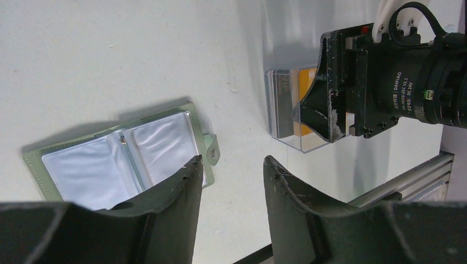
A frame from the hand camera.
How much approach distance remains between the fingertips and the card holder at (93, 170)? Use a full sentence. The along-axis distance from the fingertips to the card holder at (93, 170) works out to 36mm.
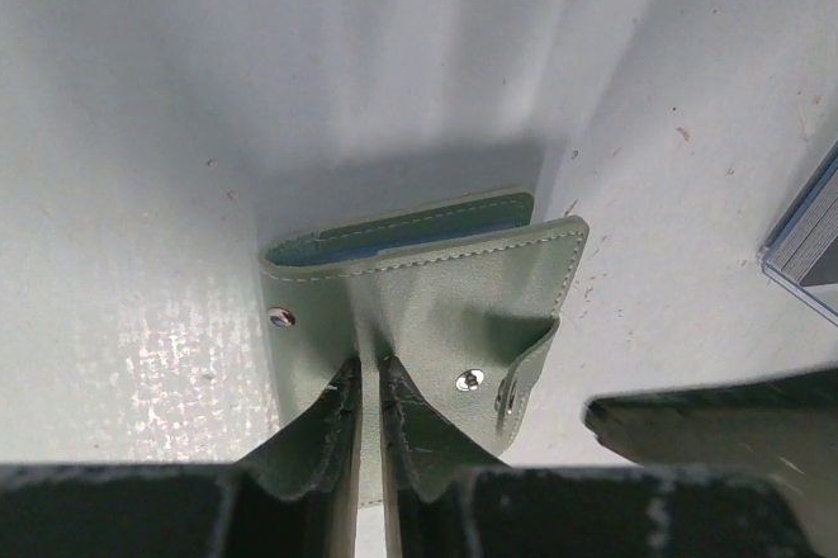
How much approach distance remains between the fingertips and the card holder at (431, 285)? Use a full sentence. The along-axis distance from the fingertips to the card holder at (431, 285) works out to 5mm.
